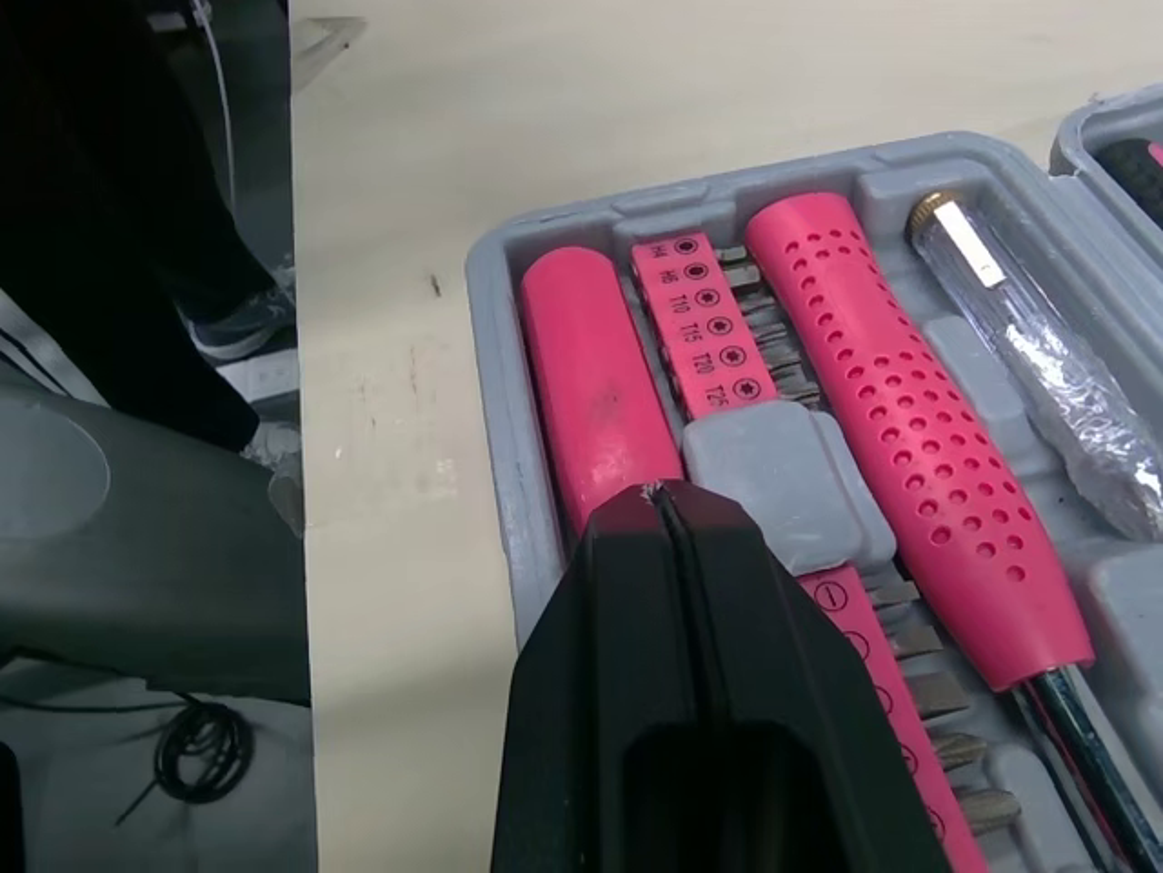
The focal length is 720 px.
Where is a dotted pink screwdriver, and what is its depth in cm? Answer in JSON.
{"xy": [909, 419], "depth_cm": 11.9}
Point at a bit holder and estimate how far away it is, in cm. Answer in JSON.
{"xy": [700, 326], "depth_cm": 13.9}
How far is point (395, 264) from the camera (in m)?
0.178
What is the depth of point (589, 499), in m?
0.116
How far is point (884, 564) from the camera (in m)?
0.113
